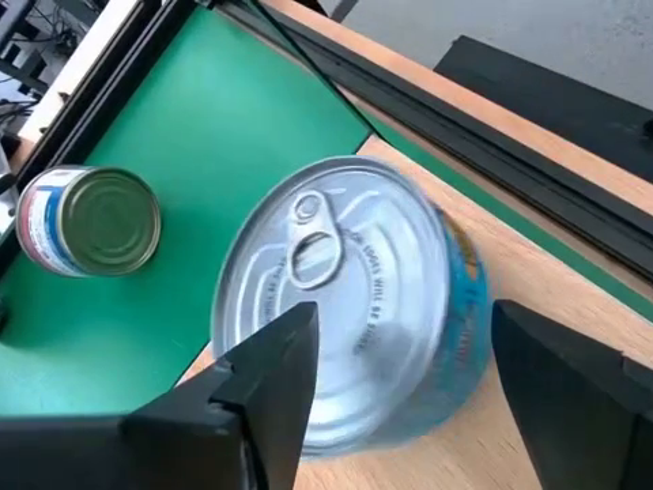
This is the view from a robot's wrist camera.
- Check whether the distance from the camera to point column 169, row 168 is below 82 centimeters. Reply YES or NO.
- YES
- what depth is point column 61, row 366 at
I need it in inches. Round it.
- about 15 inches
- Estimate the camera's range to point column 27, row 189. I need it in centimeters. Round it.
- about 31 centimeters
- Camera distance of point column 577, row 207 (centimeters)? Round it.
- about 18 centimeters
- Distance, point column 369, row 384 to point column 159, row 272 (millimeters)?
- about 266 millimeters
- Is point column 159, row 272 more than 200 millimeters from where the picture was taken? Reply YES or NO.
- YES
